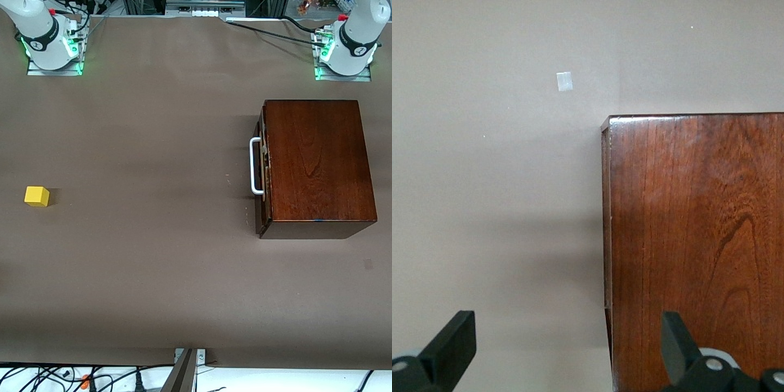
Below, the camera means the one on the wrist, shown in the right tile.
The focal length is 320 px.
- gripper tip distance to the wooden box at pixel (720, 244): 26.2 centimetres.
